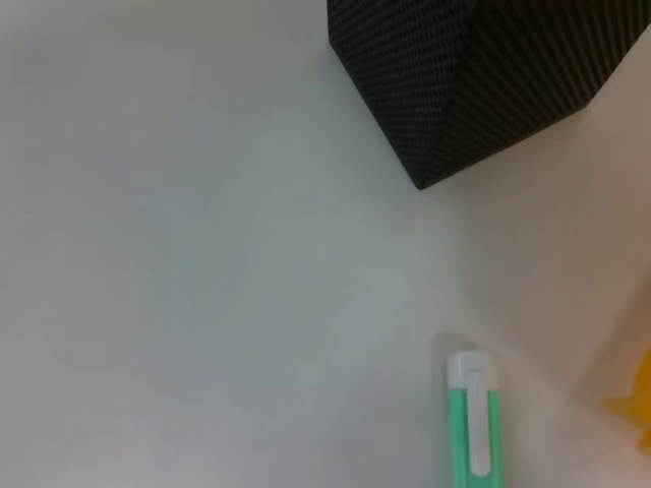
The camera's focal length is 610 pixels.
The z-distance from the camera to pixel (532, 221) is 21.6 centimeters.
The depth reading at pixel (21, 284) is 21.4 centimeters.
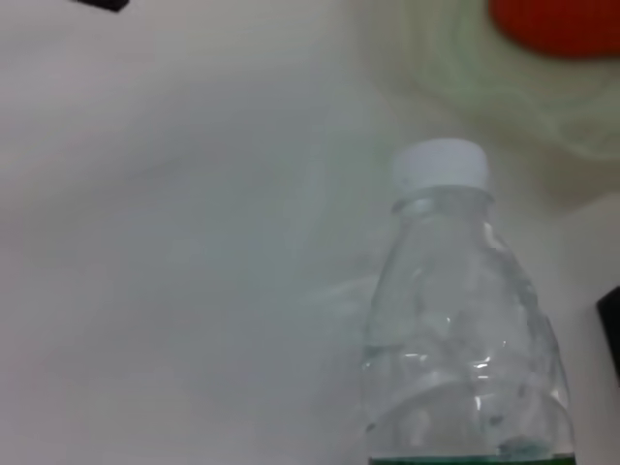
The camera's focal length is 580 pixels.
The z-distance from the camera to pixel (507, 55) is 30.8 centimeters.
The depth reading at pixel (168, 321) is 24.2 centimeters.
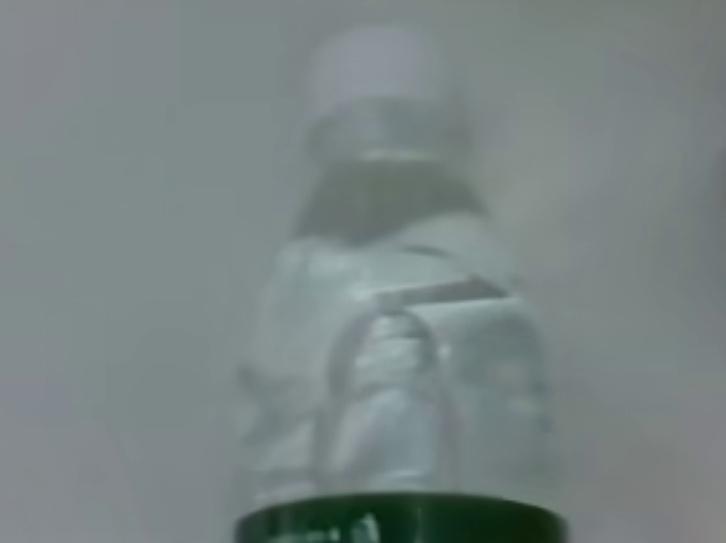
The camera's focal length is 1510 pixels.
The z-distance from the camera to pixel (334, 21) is 34.5 centimeters.
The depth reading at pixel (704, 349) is 31.3 centimeters.
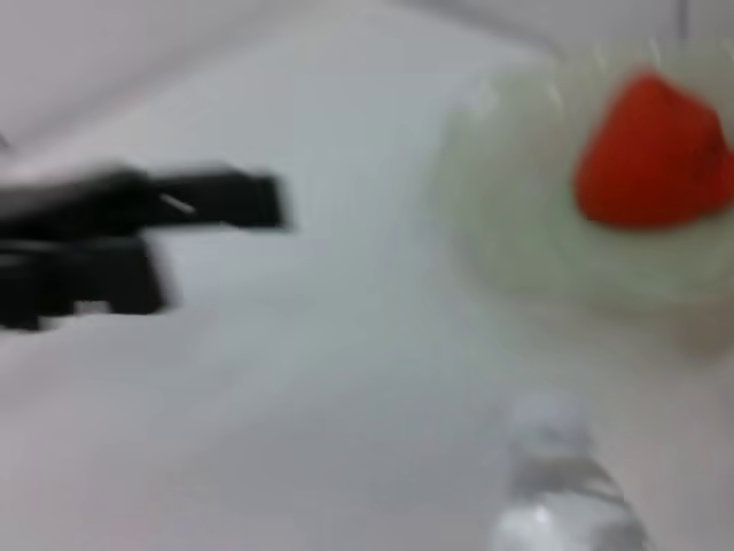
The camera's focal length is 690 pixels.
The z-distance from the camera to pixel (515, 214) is 41.7 centimeters.
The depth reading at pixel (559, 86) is 44.4 centimeters.
